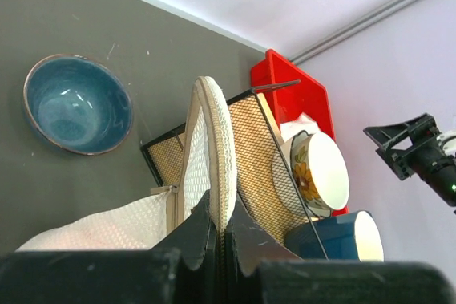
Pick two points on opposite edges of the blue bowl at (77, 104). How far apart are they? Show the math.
Actual size ≈ 12.5 cm
Edge pixels: (59, 146), (96, 63)
Size in the image = √((96 - 59)² + (146 - 63)²) = 91 px
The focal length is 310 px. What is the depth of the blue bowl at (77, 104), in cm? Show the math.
Distance from the camera = focal length × actual size / size in the image = 310 × 12.5 / 91 = 42.6 cm
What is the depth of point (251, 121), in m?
0.392
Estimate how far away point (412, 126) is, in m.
0.576
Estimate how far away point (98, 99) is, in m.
0.471
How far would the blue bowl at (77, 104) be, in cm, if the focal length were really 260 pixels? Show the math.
Distance from the camera = focal length × actual size / size in the image = 260 × 12.5 / 91 = 35.7 cm
